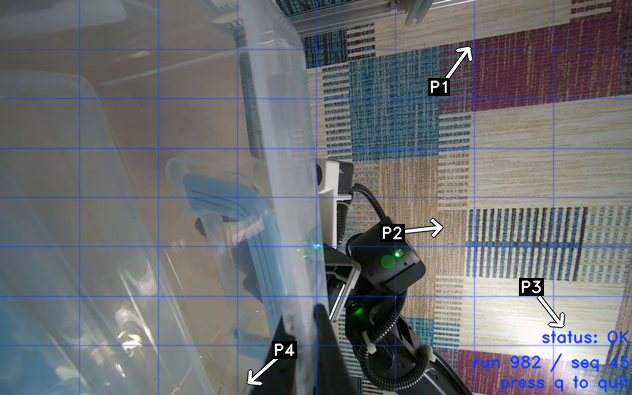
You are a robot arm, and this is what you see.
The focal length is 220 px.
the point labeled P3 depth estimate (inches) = 20.3
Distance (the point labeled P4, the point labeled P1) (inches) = 25.1
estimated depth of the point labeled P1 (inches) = 17.9
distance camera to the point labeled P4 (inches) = 7.8
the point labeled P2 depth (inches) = 20.9
